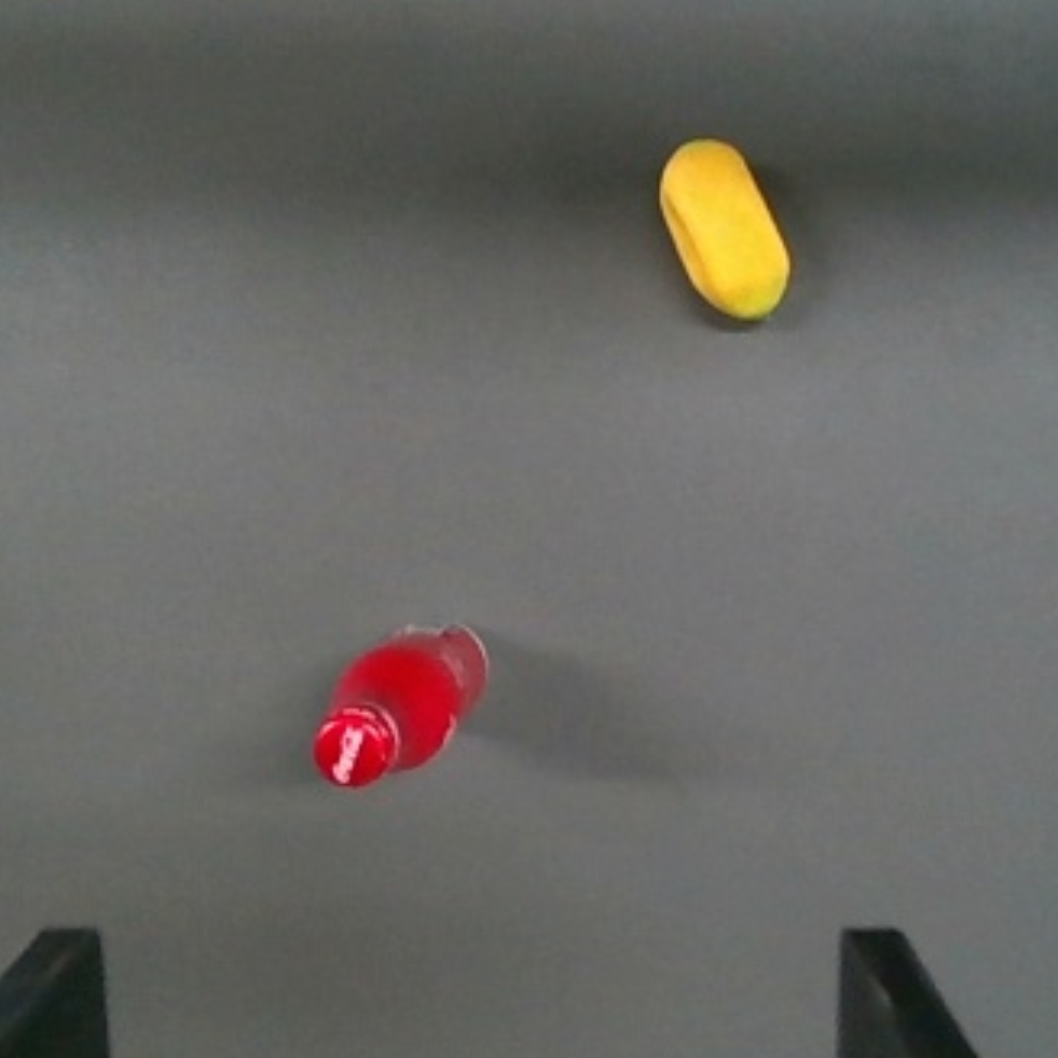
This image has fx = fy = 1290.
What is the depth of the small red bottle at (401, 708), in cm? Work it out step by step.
Physical size ≈ 5.2 cm
Opposite edges: (354, 661), (441, 748)
Size in pixels = √((441 − 354)² + (748 − 661)²) = 123 px
Depth = focal length × physical size ÷ size in pixels = 1290 × 5.2 ÷ 123 = 54.5 cm
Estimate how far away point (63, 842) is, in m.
0.672
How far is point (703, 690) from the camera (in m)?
0.637
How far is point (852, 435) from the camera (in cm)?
62.5
